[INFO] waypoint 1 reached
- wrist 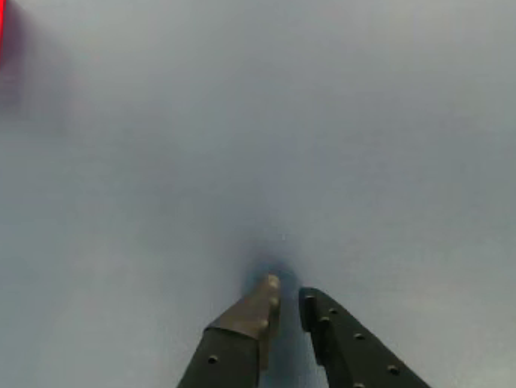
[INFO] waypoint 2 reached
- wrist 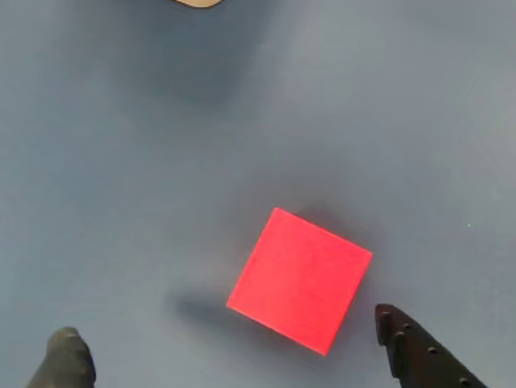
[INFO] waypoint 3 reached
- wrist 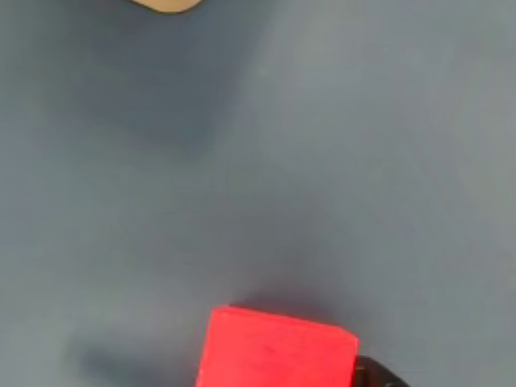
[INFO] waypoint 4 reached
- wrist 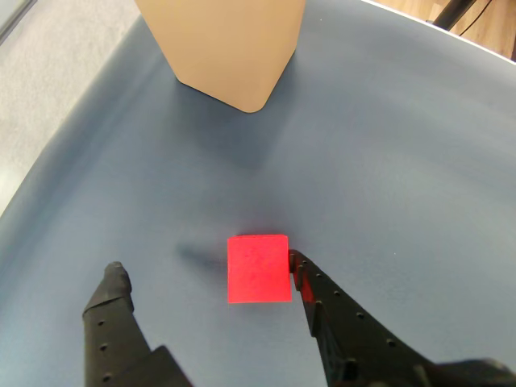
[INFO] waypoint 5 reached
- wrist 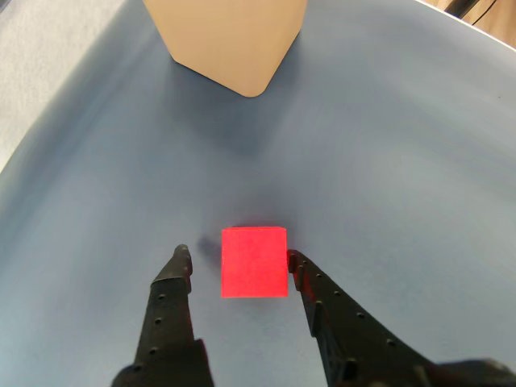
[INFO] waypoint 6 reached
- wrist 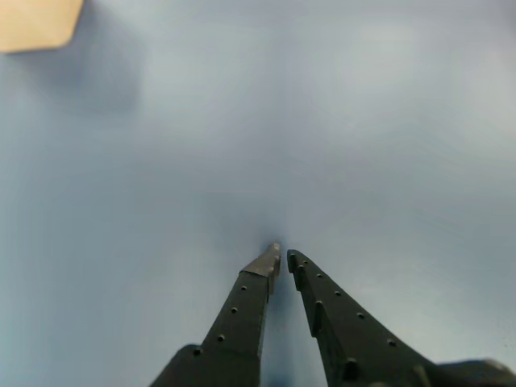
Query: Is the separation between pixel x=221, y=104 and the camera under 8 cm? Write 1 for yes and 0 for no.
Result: 0
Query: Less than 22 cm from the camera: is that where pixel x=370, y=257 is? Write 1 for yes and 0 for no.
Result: 1
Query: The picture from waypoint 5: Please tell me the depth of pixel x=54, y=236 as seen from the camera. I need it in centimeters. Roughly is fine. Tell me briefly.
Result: Roughly 15 cm from the viewpoint.
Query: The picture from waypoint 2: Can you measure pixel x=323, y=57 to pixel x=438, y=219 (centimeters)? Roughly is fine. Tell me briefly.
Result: Roughly 9 cm.
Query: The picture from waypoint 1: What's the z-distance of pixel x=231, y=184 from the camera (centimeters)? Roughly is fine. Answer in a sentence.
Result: Pixel x=231, y=184 sits about 14 cm away.
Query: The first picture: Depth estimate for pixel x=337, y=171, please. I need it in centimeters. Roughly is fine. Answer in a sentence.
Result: The camera is 14 cm from pixel x=337, y=171.
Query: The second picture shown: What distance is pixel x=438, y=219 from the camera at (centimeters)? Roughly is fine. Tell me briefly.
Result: Approximately 15 cm.
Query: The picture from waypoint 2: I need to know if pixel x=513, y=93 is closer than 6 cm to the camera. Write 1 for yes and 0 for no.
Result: 0
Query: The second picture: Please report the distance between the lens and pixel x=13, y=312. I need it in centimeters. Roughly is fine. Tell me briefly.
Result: Estimated at 18 cm.
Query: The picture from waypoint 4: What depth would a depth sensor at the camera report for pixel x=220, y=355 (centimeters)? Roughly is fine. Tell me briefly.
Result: 14 cm from the camera.
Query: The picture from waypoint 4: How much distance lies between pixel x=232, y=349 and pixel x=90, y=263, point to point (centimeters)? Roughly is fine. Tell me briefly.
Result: Roughly 12 cm.
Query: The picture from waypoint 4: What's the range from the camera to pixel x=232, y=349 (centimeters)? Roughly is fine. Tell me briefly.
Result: 14 cm from the camera.
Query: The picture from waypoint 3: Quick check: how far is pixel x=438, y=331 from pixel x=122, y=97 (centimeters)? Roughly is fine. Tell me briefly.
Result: Roughly 12 cm in a straight line.
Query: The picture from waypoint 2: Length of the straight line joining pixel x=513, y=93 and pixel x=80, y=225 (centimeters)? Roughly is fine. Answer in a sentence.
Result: The distance is about 21 cm.
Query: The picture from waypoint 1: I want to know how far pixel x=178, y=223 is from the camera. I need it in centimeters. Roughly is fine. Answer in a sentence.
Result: That's 13 cm.
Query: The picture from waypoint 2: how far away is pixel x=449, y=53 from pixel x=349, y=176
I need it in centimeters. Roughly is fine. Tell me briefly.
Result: Somewhere around 8 cm.
